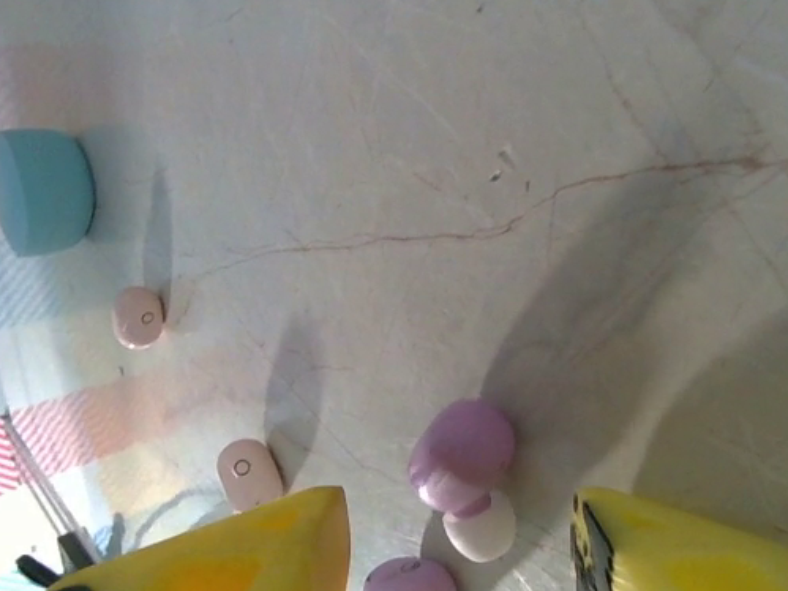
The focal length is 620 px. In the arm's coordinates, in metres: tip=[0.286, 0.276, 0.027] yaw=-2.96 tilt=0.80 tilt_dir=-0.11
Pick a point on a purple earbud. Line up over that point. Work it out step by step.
Purple earbud: pixel (460, 457)
Spot straight below the gripper: (485, 502)
Offset right in the picture ≈ -0.003 m
Offset up in the picture ≈ 0.008 m
Picture right, in the arm's axes = (cos(yaw), sin(yaw)) = (cos(-2.96), sin(-2.96)) = (-0.984, -0.181)
Picture up, in the arm's axes = (-sin(yaw), cos(yaw)) = (0.181, -0.984)
Move = offset right * picture right + offset up * picture up = -0.003 * (-0.984, -0.181) + 0.008 * (0.181, -0.984) = (0.004, -0.007) m
Goal = tip + move = (0.286, 0.276) + (0.004, -0.007) = (0.290, 0.269) m
Length of the move = sqrt(0.004^2 + (-0.007)^2) = 0.008 m
Lined up to begin with (within 0.02 m)? 0.008 < 0.02, so yes
